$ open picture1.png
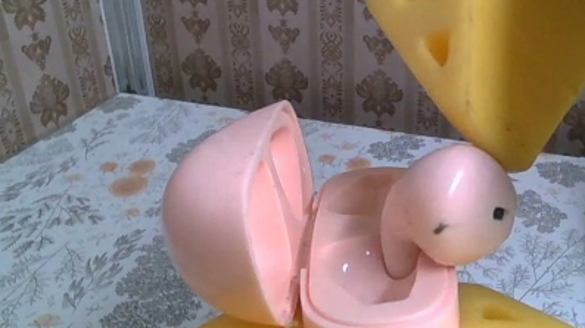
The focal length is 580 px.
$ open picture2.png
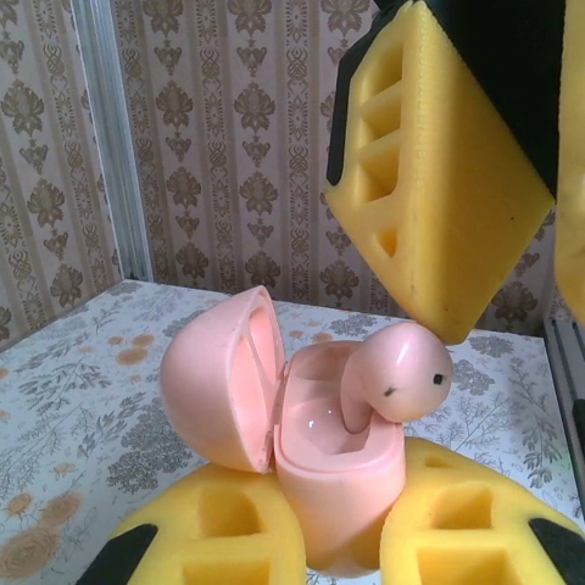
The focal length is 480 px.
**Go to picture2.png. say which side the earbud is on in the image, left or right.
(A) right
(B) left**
A

